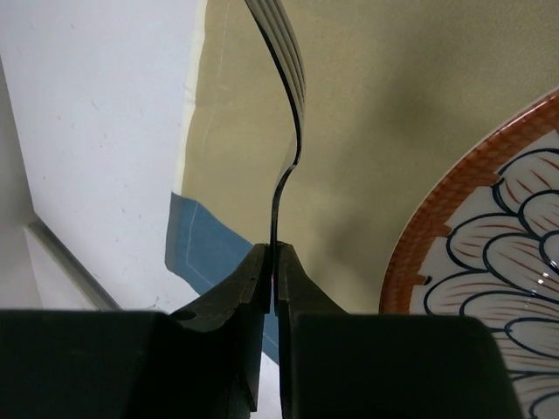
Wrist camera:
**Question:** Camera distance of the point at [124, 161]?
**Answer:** Estimated at 10.7 in.

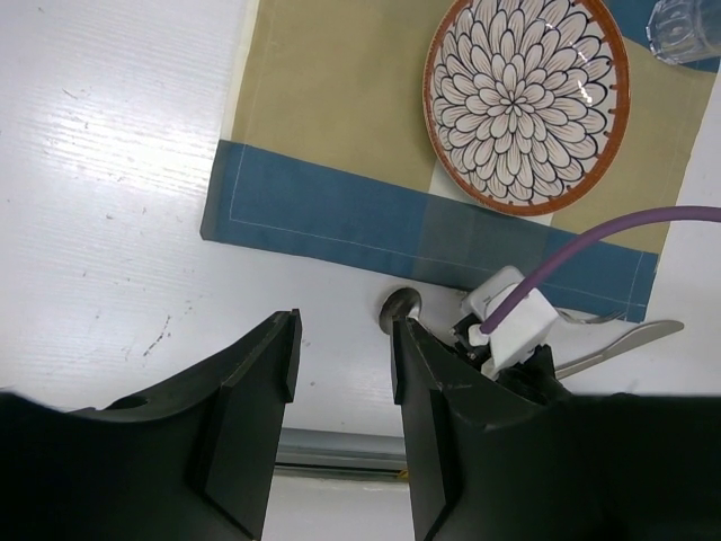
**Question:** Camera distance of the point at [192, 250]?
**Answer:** Estimated at 14.2 in.

